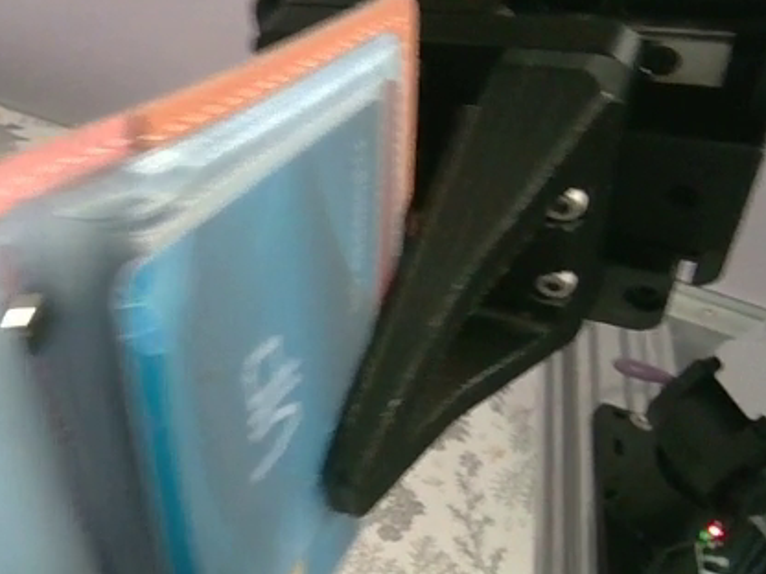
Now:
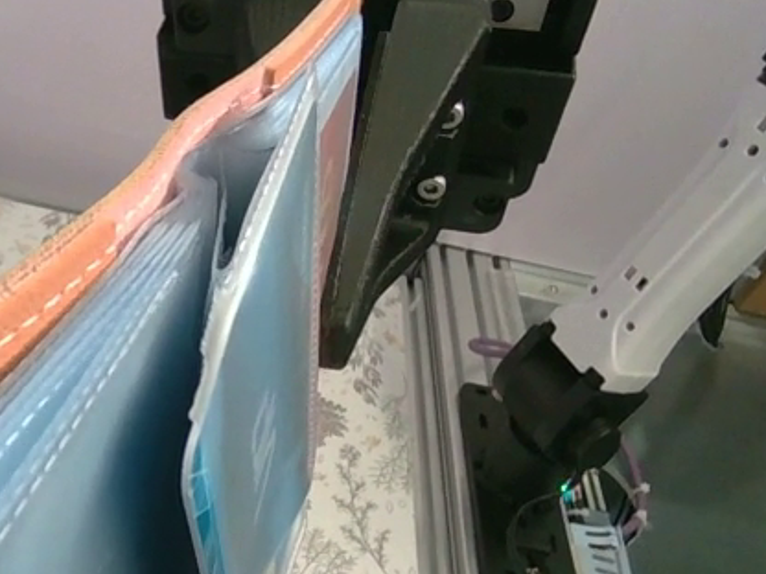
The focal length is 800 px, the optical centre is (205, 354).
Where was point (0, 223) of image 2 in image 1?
hidden
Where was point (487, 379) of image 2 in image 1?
[626, 403]
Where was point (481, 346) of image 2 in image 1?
[624, 366]
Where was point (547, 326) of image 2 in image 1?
[711, 362]
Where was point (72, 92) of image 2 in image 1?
[219, 50]
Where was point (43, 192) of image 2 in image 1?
hidden
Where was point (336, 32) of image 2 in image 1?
moved
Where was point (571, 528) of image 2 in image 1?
out of view
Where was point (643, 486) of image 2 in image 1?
out of view
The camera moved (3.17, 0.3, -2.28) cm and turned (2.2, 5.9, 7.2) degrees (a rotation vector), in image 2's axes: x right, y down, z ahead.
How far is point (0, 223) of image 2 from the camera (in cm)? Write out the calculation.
Match in image 1: hidden, so can't triangulate
Depth ≈ 76.7 cm
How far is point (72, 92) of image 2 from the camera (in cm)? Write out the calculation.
Match in image 1: (219, 50)
Lens distortion: small
Corrected for the turn = (219, 50) rotated by (-2.2, -5.9, -7.2) degrees = (101, 89)
Parallax in x = 101 - 72 = 29 px
Pixels from centre = 101 - 205 = -104 px
Depth = (focal length × move right - pixels from centre × move ahead) / parallax = (800 × 3.17 - (-104) × (-2.28)) / 29 = (2536 - 237.12) / 29 = 2298.88 / 29 = 79.3 cm
